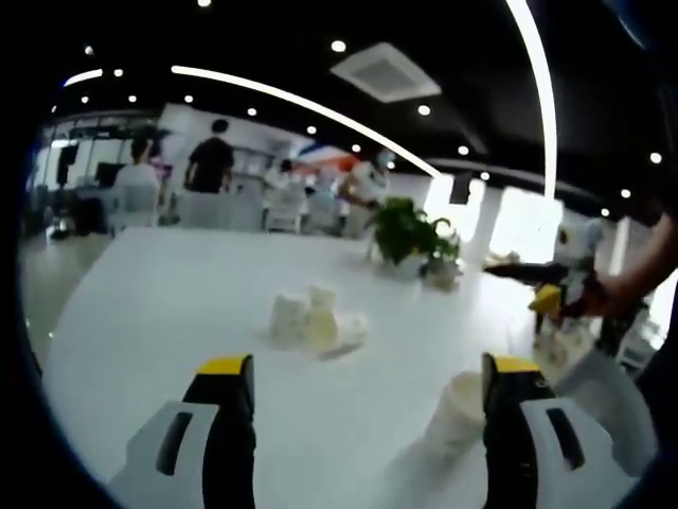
Input: Now find how far the potted plant @ <408, 233> is from the spot at pixel <229, 156>. Measure in cm. Round it.
Output: Best guess: 219 cm.
Input: Now find how far the spot at pixel <430, 232> is from the lone cup @ <458, 408>. Measure in cm. Round it.
Output: Best guess: 74 cm.
Input: Now find how far the spot at pixel <541, 337> is from the spot at pixel <203, 195>. Measure in cm. Round it.
Output: Best guess: 148 cm.
Input: Now find how far the spot at pixel <274, 276> is from the spot at pixel <431, 107>. Measure in cm. Round it.
Output: Best guess: 354 cm.
